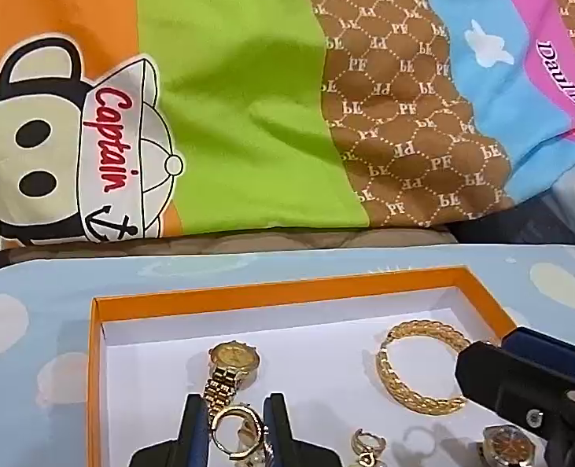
please estimate depth for point (57, 108)
(Unit: cm) Tell me briefly. -> Around 31.5 cm.
Find the depth of point (34, 281). (Unit: cm) Tell me briefly. -> Estimated at 25.6 cm.
From the camera, how far is point (527, 399), in cm? Tell me briefly. -> About 11.5 cm from the camera.
Given point (3, 127) and point (293, 307), return the one farther from the camera. Answer in a sentence. -> Point (3, 127) lies farther out.
quick q: point (381, 412) farther from cam than point (465, 92)? -> No.
what's the real distance point (34, 281) to point (527, 399)
(Unit: cm) Tell me briefly. -> 25.8 cm
